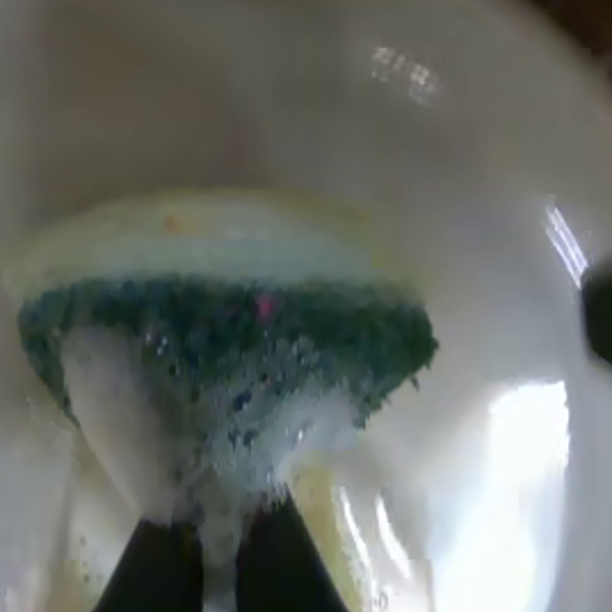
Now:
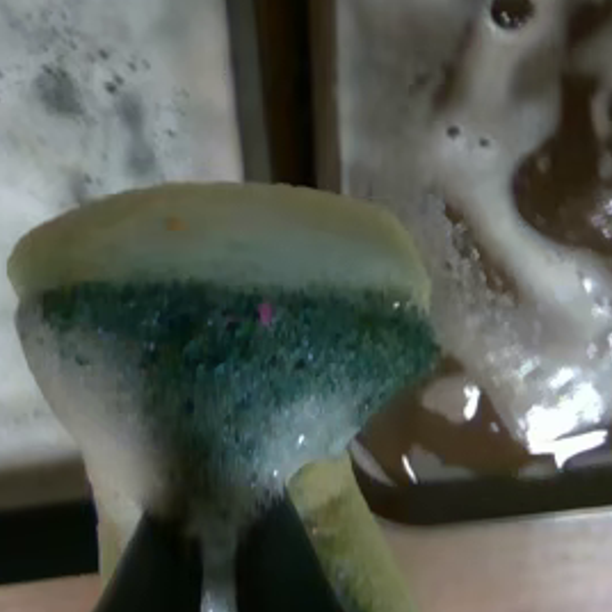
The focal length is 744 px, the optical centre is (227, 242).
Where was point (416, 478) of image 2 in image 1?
out of view
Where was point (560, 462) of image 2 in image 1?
out of view
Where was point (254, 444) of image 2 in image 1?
moved
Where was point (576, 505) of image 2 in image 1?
out of view
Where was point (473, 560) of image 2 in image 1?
out of view
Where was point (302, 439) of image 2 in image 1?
moved
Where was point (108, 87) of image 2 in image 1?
out of view
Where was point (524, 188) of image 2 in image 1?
out of view
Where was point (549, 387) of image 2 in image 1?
out of view
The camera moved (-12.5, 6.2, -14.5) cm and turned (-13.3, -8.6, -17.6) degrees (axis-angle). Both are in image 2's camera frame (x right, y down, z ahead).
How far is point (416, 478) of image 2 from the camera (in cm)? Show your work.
Match in image 1: out of view, so can't triangulate
Depth ≈ 31.9 cm
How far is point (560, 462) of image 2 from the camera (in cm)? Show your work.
Match in image 1: out of view, so can't triangulate
Depth ≈ 32.1 cm
